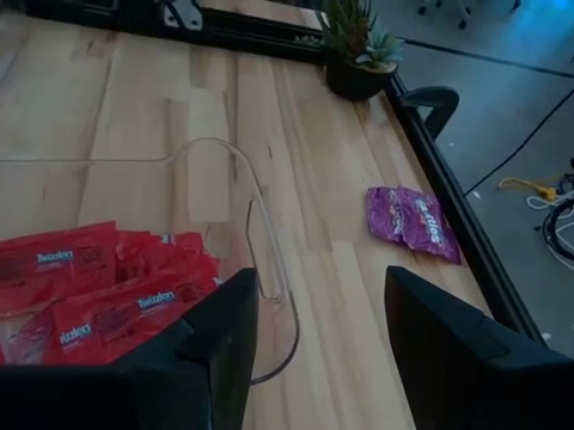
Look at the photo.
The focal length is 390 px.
Checking: how far is the spot at pixel 415,406 from my camera right now? Write numbers in words. Answer: nine centimetres
From this vantage point, how far off is the spot at pixel 371,147? Write numbers in words. Answer: fifty centimetres
Say the depth of the spot at pixel 495,221. Write numbers in words. Answer: one hundred ninety-two centimetres
The spot at pixel 439,266 or the spot at pixel 197,326, farther from camera? Answer: the spot at pixel 439,266
Distance from camera to the spot at pixel 282,245: does it exceed 16 centimetres? Answer: yes
Work out how far the spot at pixel 151,29 is from the camera's viewpoint. Write numbers in words. Answer: fifty-one centimetres
Length of the straight line joining the spot at pixel 439,266 and the spot at pixel 282,245? Write numbers in words. Answer: seventeen centimetres
I'm wondering how far the spot at pixel 197,326 is from the spot at pixel 415,406. Write numbers in words. Answer: five centimetres
